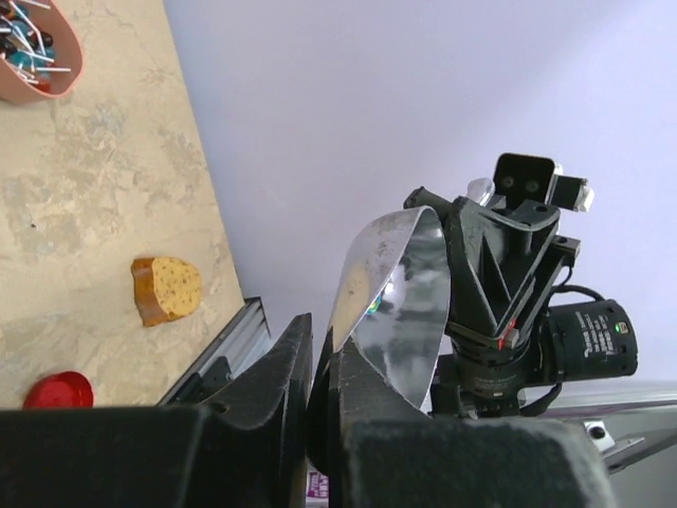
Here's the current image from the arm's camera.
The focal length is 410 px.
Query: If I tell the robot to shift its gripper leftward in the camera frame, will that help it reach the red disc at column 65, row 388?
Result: Yes.
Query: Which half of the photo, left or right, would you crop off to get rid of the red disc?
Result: Left.
